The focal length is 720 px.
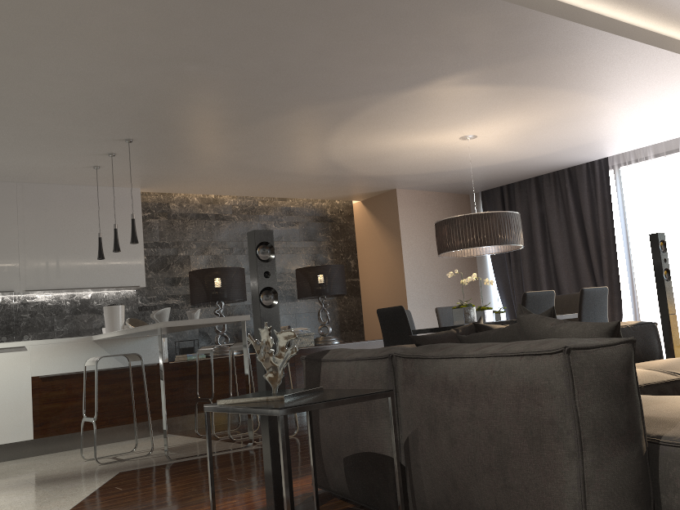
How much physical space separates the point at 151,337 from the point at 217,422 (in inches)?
43.5

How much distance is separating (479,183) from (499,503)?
710cm

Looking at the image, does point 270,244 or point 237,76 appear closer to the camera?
point 270,244

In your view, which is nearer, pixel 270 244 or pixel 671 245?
pixel 270 244

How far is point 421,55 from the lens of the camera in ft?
15.0

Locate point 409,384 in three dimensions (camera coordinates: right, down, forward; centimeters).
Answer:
(26, 49, 269)

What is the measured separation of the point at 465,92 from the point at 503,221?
1356mm

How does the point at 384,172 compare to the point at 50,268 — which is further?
the point at 384,172

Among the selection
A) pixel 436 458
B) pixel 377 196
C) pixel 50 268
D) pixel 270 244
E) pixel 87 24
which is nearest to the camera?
pixel 436 458

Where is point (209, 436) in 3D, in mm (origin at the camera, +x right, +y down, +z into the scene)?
(-482, 677, 2782)

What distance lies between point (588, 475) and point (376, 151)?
210 inches

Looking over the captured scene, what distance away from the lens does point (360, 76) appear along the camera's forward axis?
16.0 feet

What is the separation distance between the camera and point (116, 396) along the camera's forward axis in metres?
7.02

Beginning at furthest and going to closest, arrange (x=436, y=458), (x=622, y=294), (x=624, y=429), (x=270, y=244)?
(x=622, y=294) → (x=270, y=244) → (x=436, y=458) → (x=624, y=429)

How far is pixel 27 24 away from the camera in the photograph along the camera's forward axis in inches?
152

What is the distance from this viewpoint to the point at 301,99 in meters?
5.28

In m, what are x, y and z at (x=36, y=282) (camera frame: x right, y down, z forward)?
(-2.82, 0.25, 7.13)

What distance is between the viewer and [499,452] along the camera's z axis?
2113 millimetres

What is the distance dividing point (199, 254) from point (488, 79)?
441 cm

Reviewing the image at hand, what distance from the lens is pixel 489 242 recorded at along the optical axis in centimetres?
616

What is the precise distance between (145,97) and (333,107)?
135cm

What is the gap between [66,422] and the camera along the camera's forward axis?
266 inches

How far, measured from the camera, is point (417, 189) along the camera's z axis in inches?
353
